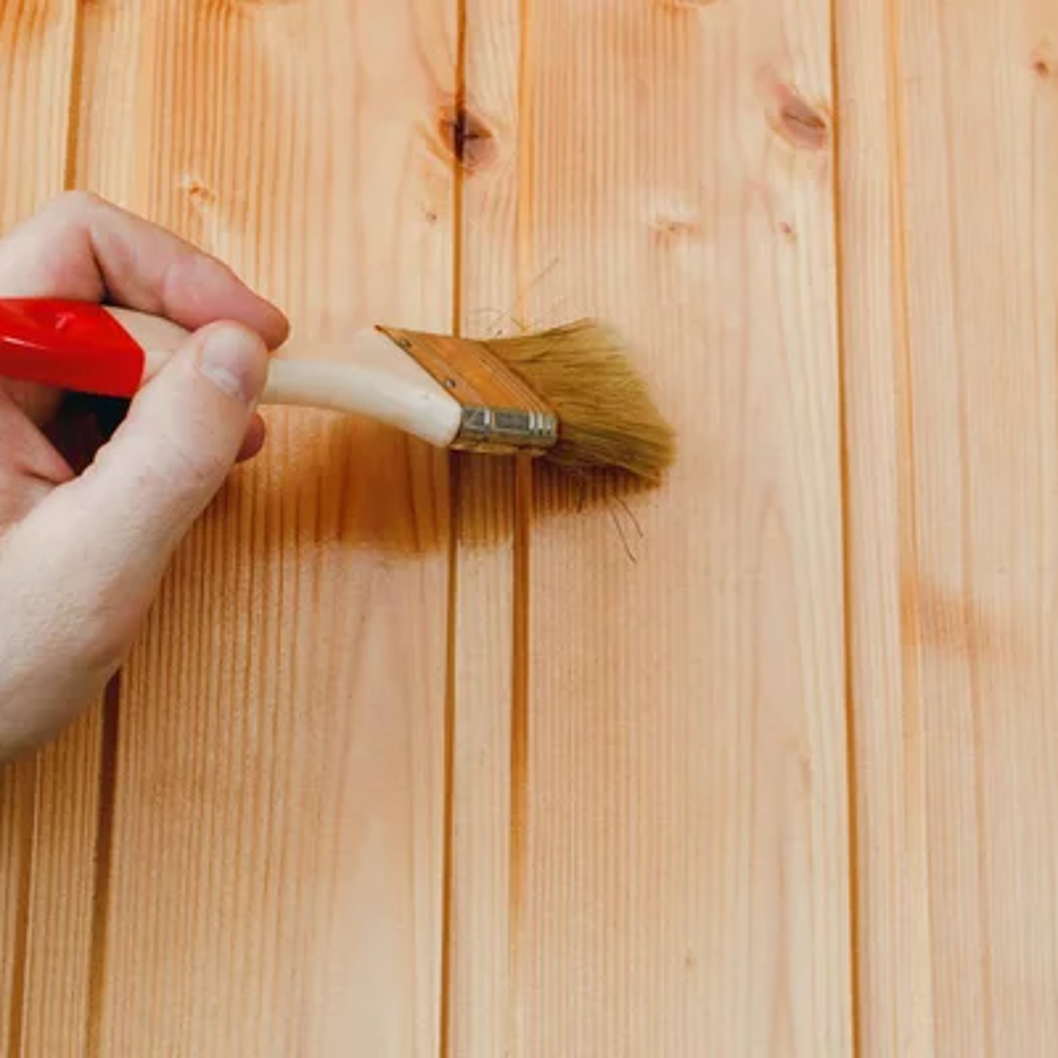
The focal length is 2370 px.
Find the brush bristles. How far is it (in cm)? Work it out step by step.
Pixel: (593, 398)
Edge pixels: (532, 334), (662, 474)
Size in the image = √((662 - 532)² + (474 - 334)²) = 191 px
Actual size ≈ 5.4 cm
Distance from the camera = focal length × actual size / size in the image = 2370 × 5.4 / 191 = 67.0 cm
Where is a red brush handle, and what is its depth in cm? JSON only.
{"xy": [40, 342], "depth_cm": 57.0}
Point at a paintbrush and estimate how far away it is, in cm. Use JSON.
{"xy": [355, 379], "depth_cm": 62.3}
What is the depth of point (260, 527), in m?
0.657
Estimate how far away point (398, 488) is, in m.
0.664
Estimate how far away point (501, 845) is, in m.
0.653
